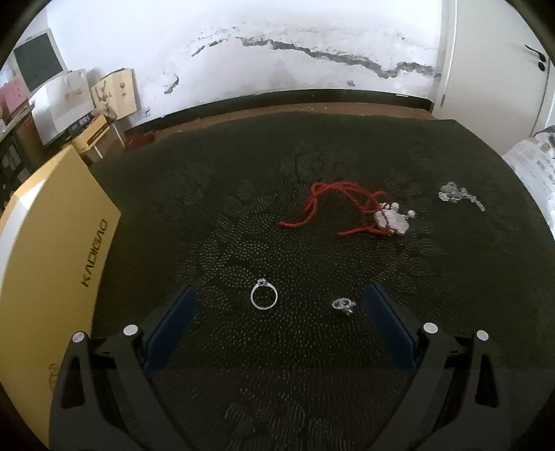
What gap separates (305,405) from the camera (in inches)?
3.83

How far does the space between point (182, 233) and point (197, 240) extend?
0.02 metres

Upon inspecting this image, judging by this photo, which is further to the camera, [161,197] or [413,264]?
[161,197]

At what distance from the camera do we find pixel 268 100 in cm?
128.4

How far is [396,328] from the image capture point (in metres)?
0.07

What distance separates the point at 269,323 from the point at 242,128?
26.2 centimetres

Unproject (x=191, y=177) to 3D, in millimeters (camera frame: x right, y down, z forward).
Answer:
(-100, -54, 228)

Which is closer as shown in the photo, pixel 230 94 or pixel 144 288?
pixel 144 288

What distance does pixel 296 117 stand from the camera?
0.965 feet

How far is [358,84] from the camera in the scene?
1196mm

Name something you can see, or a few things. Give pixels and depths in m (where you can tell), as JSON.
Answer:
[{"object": "ring", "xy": [264, 298]}, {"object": "small earring", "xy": [343, 305], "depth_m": 0.136}, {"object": "chain necklace", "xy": [460, 196]}, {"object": "worktop", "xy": [243, 208], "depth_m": 0.194}, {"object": "corded pendant", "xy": [368, 213], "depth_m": 0.179}, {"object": "box", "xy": [52, 264]}]

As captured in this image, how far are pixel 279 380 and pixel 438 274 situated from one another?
5.86 inches

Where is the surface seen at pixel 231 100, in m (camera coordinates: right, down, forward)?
(-0.321, -0.852, 1.255)

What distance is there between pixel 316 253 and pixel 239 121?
248 mm

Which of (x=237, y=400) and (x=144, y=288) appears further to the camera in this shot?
(x=144, y=288)

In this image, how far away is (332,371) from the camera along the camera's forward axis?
0.360ft

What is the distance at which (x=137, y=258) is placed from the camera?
170 millimetres

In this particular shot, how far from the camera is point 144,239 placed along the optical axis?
183mm
